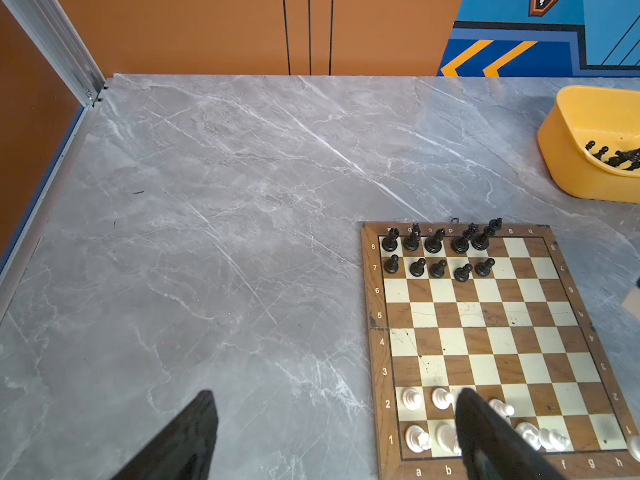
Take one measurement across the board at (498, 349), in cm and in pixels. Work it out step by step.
True size ≈ 24.1 cm
Opposite edges: (370, 356), (600, 344)
Size in the image = √((600 - 370)² + (356 - 344)²) = 230 px
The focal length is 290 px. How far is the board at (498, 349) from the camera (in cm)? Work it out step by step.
Distance from the camera = focal length · true size / size in the image = 290 · 24.1 / 230 = 30.4 cm
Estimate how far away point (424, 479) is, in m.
0.235
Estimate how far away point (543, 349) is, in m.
0.290
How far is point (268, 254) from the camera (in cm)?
34.0
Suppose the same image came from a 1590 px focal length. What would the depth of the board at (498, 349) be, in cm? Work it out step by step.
Distance from the camera = focal length · true size / size in the image = 1590 · 24.1 / 230 = 166.6 cm
